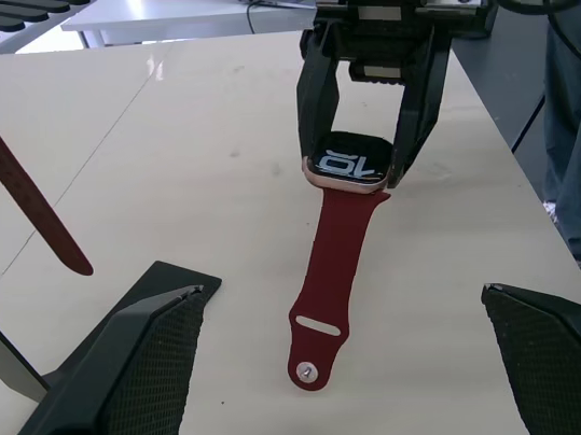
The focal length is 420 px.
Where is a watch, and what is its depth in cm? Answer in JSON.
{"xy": [348, 164], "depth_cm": 18.7}
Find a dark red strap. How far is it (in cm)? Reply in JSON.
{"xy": [321, 302], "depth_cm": 19.2}
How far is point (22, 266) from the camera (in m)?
0.329
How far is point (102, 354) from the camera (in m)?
0.065
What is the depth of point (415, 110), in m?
0.174
